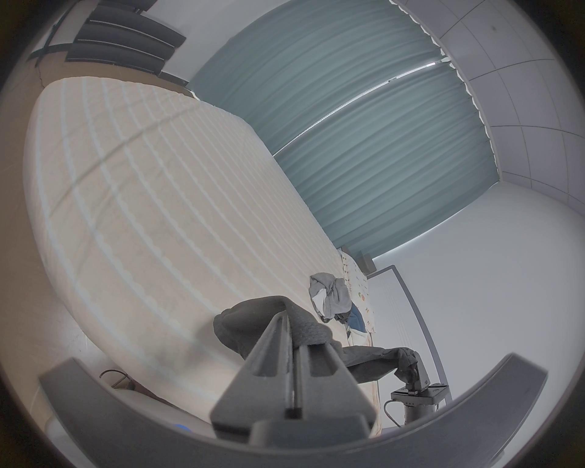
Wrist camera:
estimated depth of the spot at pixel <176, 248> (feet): 0.9
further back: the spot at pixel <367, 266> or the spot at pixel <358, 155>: spot at pixel <367, 266>
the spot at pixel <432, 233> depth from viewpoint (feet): 4.8
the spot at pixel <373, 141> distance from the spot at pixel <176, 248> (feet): 5.8
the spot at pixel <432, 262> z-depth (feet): 4.0
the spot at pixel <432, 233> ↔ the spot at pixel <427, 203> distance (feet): 1.2
